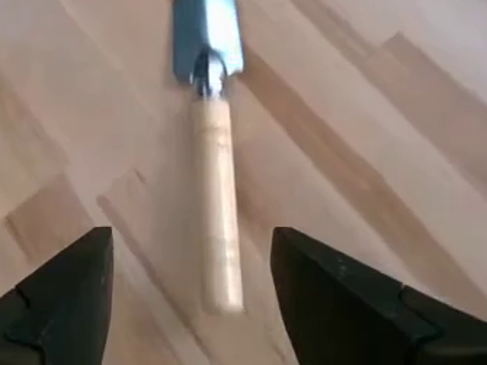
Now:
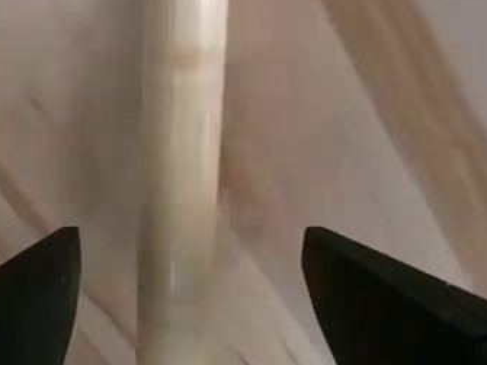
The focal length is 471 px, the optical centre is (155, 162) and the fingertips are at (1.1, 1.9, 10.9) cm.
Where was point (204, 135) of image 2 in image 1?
[224, 165]
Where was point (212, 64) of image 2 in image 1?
[225, 134]
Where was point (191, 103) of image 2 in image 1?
[215, 151]
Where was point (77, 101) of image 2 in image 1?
[160, 172]
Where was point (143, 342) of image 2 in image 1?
[202, 273]
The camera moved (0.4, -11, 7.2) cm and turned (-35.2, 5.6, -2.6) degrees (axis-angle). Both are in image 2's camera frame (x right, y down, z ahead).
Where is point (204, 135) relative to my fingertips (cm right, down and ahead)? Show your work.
Same point in image 1: (224, 165)
Lens distortion: small
Corrected for the turn = (224, 165) rotated by (35.2, -5.6, 2.6) degrees = (193, -161)
Disparity in y = -161 - 135 = -296 px
Pixels from centre = -161 - 162 = -323 px
Depth = (focal length * move down - pixels from centre * move ahead) / disparity = (471 * (-11) - (-323) * 7.2) / (-296) = (-5181 - (-2325.6)) / (-296) = -2855.4 / (-296) = 9.6 cm
Right of the camera = (x - centre x) * depth / focal length = (204 - 155) * 9.6 / 471 = 1.0 cm
Down from the camera = (y - centre y) * depth / focal length = (135 - 162) * 9.6 / 471 = -0.6 cm
From the fingertips = (right, down, depth) - fingertips = (1.0, -0.6, 9.6) - (1.1, 1.9, 10.9) = (-0.1, -2.5, -1.3) cm
Would the fingertips close on that exact spot? no
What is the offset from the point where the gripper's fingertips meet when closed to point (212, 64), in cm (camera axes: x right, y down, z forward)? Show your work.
Same point in image 1: (225, 134)
Lens distortion: small
Corrected for the turn = (225, 134) rotated by (35.2, -5.6, 2.6) degrees = (199, -208)
Disparity in y = -208 - 64 = -272 px
Pixels from centre = -208 - 162 = -370 px
Depth = (focal length * move down - pixels from centre * move ahead) / disparity = (471 * (-11) - (-370) * 7.2) / (-272) = (-5181 - (-2664)) / (-272) = -2517 / (-272) = 9.3 cm
Right of the camera = (x - centre x) * depth / focal length = (212 - 155) * 9.3 / 471 = 1.1 cm
Down from the camera = (y - centre y) * depth / focal length = (64 - 162) * 9.3 / 471 = -1.9 cm
From the fingertips = (right, down, depth) - fingertips = (1.1, -1.9, 9.3) - (1.1, 1.9, 10.9) = (0.0, -3.8, -1.6) cm
Would the fingertips close on that exact spot? no
